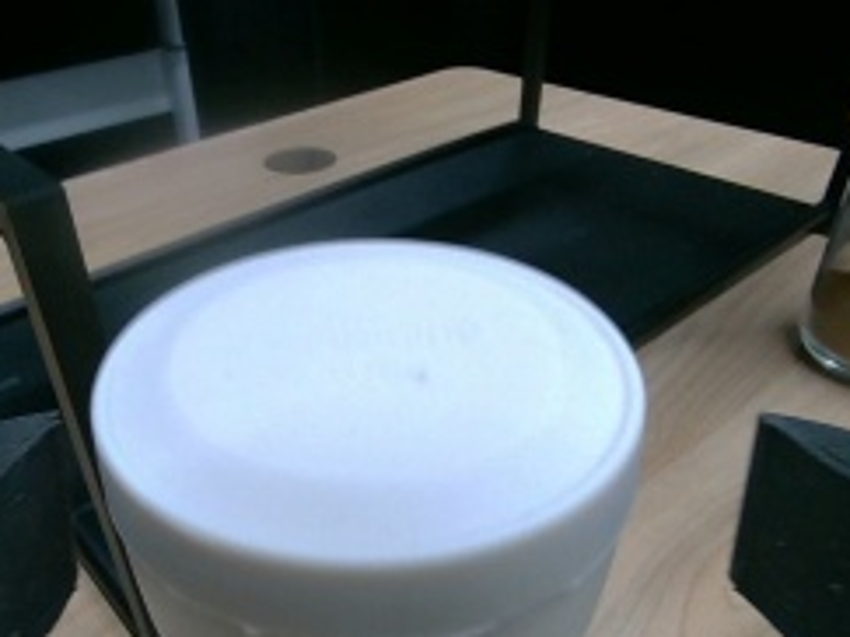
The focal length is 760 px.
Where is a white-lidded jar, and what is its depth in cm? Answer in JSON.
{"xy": [372, 512], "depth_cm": 6.2}
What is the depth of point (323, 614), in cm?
6.2
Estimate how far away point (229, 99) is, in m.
2.114
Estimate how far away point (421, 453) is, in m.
0.067
